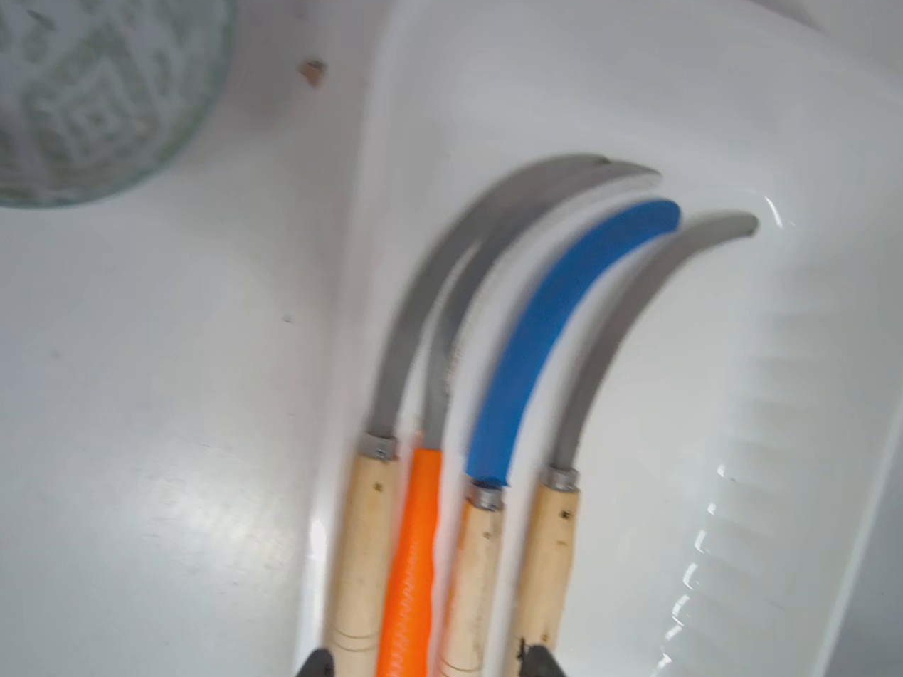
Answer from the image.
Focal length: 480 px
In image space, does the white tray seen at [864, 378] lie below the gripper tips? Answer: No.
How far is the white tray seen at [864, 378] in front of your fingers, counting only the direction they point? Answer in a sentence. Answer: Along where the gripper points, the separation between its tips and the white tray seen at [864, 378] is 13.4 cm.
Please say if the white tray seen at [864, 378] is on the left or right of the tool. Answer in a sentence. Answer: To reach the white tray seen at [864, 378], the hand has to go right.
